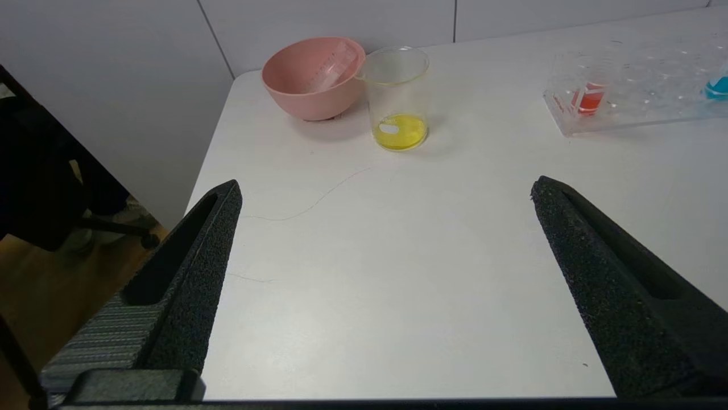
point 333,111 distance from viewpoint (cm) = 51.2
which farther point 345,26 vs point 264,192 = point 345,26
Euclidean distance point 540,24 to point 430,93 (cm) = 23.6
